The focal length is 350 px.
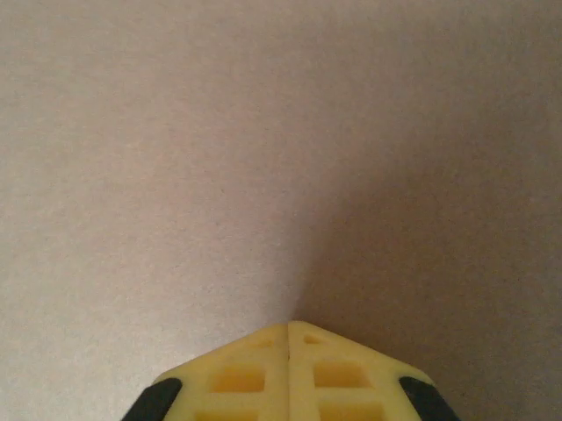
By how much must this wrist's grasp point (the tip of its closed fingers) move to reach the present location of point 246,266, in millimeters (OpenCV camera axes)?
(-12, -19, 10)

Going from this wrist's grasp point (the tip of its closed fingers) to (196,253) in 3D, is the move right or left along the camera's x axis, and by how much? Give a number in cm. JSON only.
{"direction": "left", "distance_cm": 2.9}

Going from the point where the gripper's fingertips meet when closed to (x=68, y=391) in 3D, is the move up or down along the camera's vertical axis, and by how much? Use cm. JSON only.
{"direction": "down", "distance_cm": 3.2}

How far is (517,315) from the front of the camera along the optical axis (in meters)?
0.080

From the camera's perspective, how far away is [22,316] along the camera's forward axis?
0.136 meters

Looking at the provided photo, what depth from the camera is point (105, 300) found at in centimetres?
12.2

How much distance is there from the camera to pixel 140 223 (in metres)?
0.116

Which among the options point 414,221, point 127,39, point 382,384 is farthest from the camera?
point 127,39

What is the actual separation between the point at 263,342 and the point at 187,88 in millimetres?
79

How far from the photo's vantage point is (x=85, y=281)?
12.5 centimetres

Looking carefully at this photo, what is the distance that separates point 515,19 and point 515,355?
7.8 centimetres

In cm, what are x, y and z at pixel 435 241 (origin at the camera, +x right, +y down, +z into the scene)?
(3.8, 0.7, 8.6)

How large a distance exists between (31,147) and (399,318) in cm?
14.4

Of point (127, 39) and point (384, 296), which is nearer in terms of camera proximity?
point (384, 296)

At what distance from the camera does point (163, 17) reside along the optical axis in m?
0.110

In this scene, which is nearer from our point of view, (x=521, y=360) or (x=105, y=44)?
(x=521, y=360)

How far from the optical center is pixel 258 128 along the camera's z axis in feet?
0.330

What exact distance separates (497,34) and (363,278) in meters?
0.067

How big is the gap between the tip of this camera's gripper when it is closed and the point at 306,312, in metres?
0.009

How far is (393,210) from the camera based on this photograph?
89mm

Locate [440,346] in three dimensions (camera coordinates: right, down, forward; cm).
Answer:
(4.0, 3.3, 8.6)

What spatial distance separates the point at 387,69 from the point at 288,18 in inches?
1.26

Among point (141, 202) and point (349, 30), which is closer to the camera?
point (349, 30)

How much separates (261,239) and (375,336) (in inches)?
1.60

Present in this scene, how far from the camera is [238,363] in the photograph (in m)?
0.070

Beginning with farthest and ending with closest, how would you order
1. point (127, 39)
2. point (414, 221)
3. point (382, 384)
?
point (127, 39), point (414, 221), point (382, 384)

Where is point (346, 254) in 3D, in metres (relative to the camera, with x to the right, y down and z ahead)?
(0.018, 0.011, 0.093)
